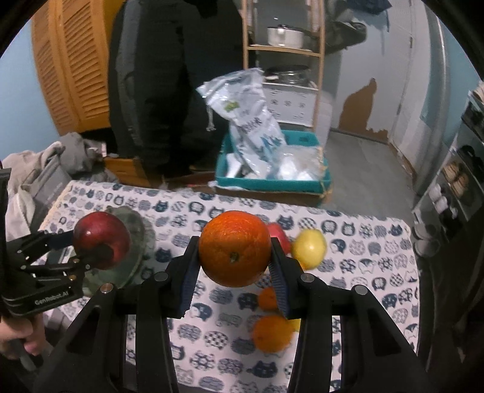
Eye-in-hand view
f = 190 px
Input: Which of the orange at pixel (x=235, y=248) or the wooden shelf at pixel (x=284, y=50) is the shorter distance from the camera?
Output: orange
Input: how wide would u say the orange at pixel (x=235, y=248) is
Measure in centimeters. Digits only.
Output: 4
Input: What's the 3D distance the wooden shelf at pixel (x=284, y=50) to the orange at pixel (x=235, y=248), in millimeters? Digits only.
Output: 736
